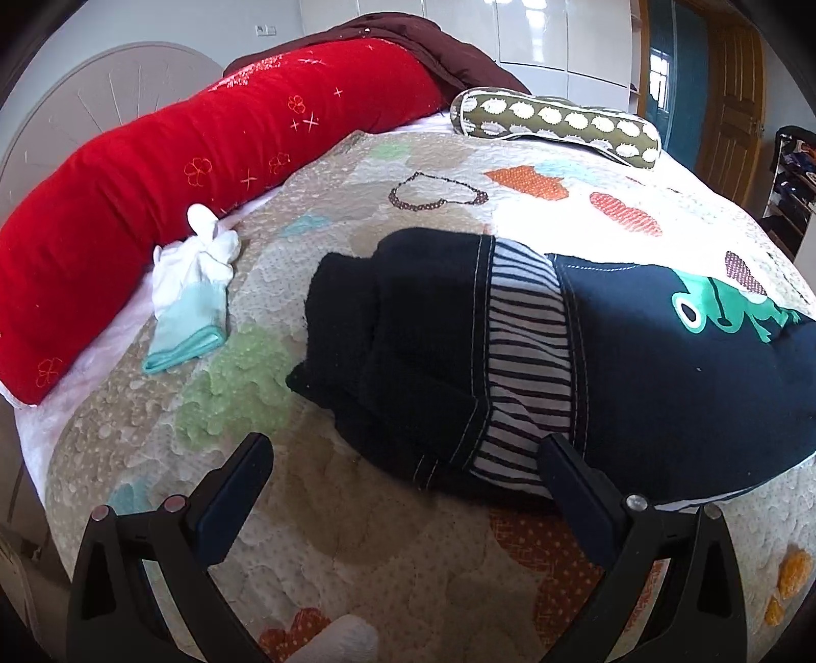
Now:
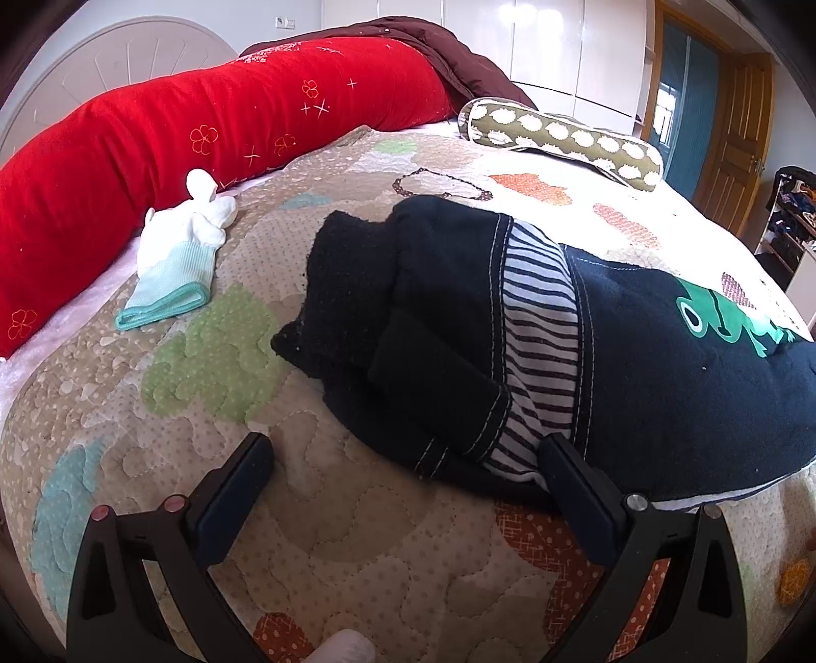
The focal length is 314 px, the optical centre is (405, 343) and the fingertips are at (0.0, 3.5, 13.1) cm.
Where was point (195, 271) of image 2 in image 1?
[209, 312]
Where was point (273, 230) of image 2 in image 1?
[277, 262]
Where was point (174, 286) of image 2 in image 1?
[191, 329]
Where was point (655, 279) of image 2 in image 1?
[650, 276]
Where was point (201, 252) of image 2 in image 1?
[212, 290]
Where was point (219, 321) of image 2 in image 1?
[238, 359]
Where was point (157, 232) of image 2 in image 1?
[167, 277]
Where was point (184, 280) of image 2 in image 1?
[200, 323]
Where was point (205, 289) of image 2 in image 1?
[220, 329]
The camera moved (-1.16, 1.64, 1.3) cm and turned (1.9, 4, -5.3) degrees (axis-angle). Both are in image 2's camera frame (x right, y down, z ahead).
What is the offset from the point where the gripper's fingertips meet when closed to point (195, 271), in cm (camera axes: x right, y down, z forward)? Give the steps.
Match in image 1: (209, 312)
Lens distortion: too large to triangulate
Estimated depth ≈ 16.3 cm
Right of the camera ≈ -13.3 cm
Down from the camera ≈ -4.5 cm
From the fingertips = (right, down, depth) - fingertips = (-13.3, -4.5, 16.3) - (0.0, 3.5, 13.1) = (-13.3, -8.0, 3.2) cm
Between the fingers? no
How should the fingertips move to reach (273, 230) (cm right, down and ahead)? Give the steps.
Match in image 1: (277, 262)
Lens distortion: too large to triangulate
Estimated depth ≈ 20.6 cm
Right of the camera ≈ -9.7 cm
Down from the camera ≈ -8.3 cm
From the fingertips = (right, down, depth) - fingertips = (-9.7, -8.3, 20.6) - (0.0, 3.5, 13.1) = (-9.7, -11.8, 7.5) cm
Between the fingers? no
